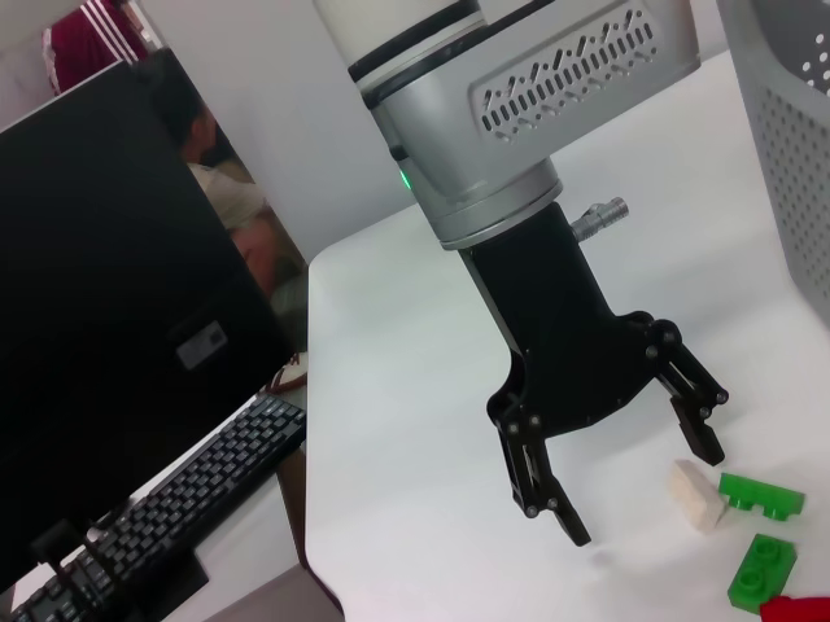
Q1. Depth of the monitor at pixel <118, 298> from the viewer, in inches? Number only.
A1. 27.7

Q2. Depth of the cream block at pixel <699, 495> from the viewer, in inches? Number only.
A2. 14.3

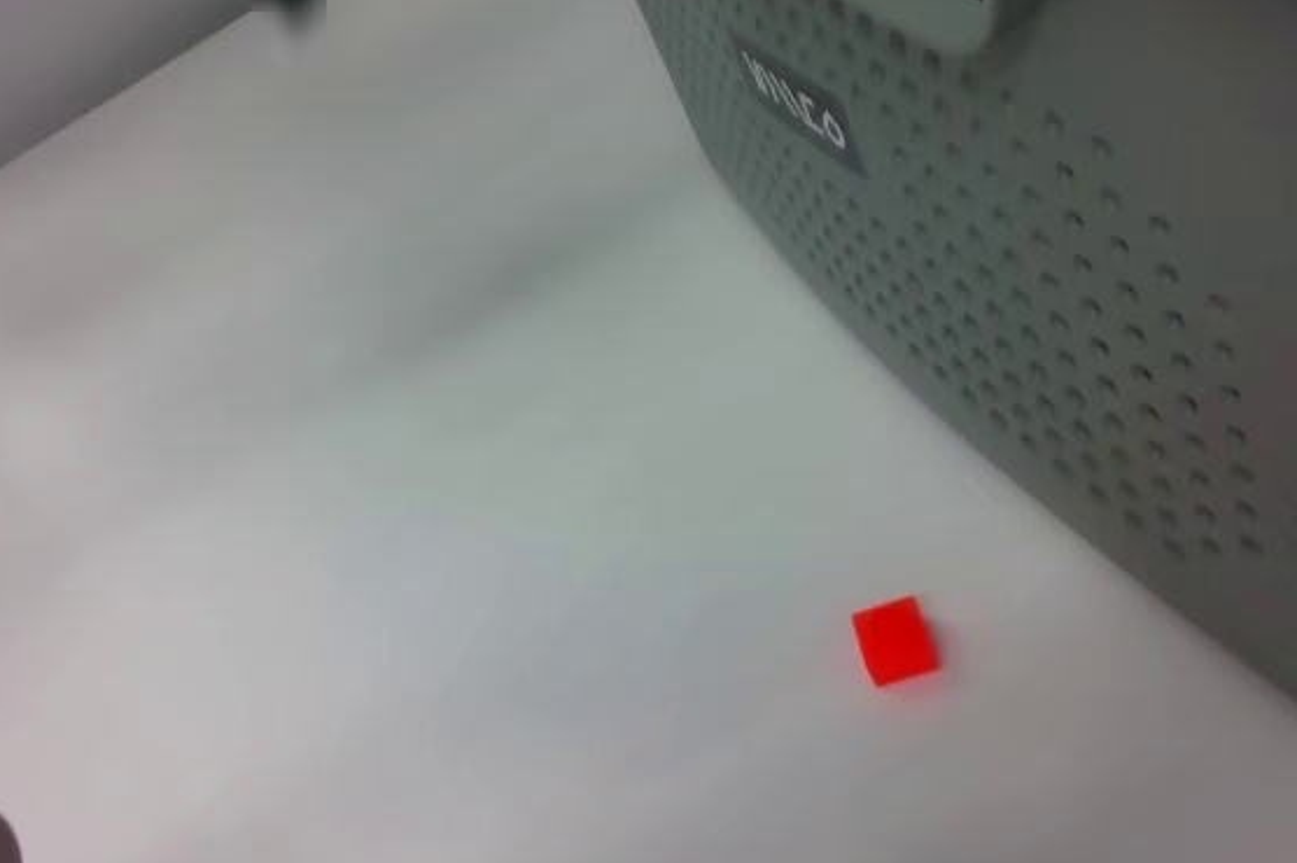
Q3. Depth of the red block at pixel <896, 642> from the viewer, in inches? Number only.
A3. 12.8

